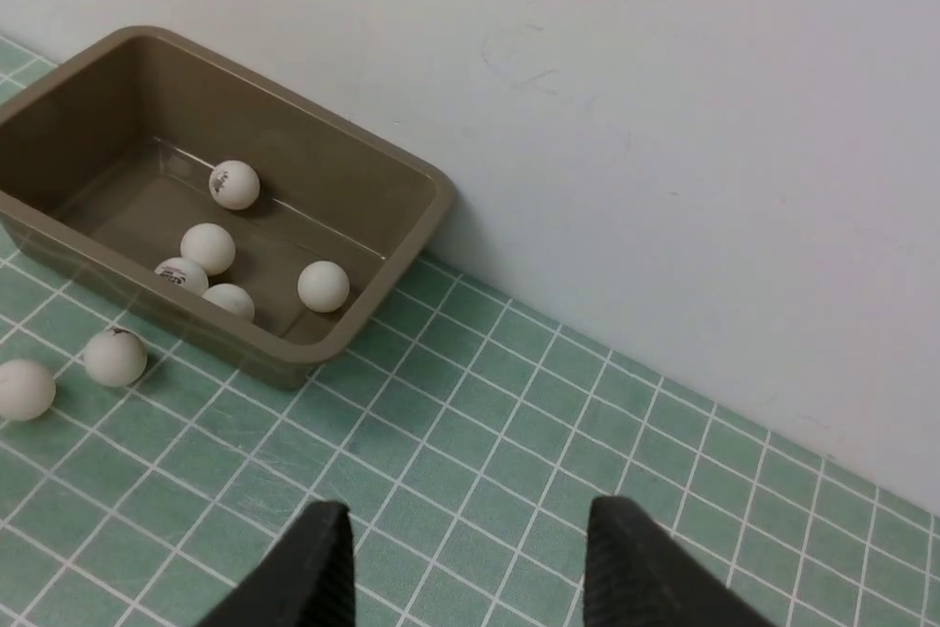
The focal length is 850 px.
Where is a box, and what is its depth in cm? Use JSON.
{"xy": [85, 160], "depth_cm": 67.9}
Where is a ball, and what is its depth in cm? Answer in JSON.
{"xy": [19, 383], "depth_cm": 53.3}
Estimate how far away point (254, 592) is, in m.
0.09
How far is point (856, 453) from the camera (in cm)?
68.9
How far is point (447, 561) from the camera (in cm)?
57.1
